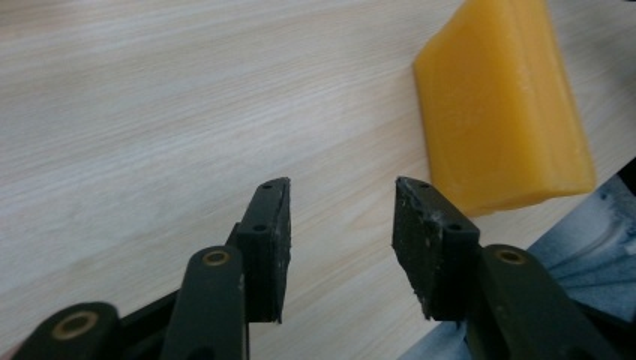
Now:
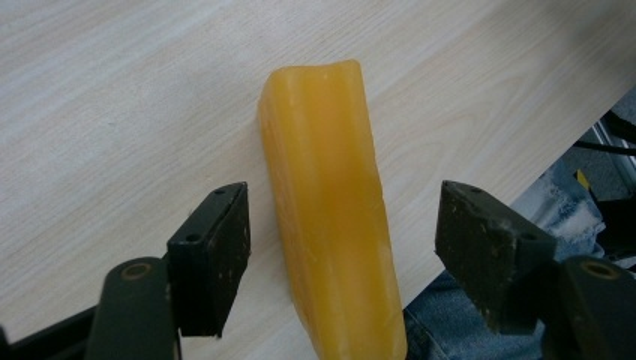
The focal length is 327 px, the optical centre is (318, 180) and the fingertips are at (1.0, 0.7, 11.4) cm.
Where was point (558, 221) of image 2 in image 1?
[629, 240]
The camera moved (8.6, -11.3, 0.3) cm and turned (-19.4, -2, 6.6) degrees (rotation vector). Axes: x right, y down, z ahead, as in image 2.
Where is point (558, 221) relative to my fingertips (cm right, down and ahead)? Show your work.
Match in image 1: (629, 240)
Lens distortion: small
Corrected for the turn = (629, 240) rotated by (19.4, 2, -6.6) degrees = (655, 90)
Disparity in y = 90 − 221 = -131 px
Pixels from centre = 90 − 180 = -90 px
Depth = (focal length × move down − pixels from centre × move ahead) ÷ disparity = (327 × (-11.3) − (-90) × 0.3) ÷ (-131) = (-3695.1 − (-27)) ÷ (-131) = -3668.1 ÷ (-131) = 28.0 cm
Right of the camera ≈ 20.9 cm
Down from the camera ≈ 3.6 cm
Offset = (right, down, depth) − fingertips = (20.9, 3.6, 28.0) − (1.0, 0.7, 11.4) = (19.9, 2.9, 16.6) cm
Is that point where the fingertips would close? no
